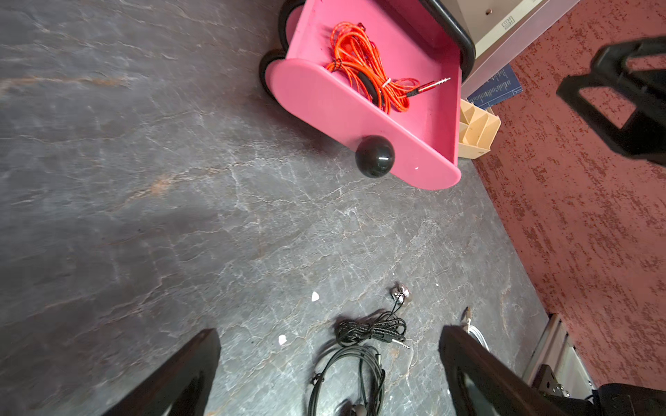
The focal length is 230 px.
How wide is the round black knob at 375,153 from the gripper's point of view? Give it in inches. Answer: approx. 1in
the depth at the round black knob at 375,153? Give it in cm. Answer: approx. 17cm
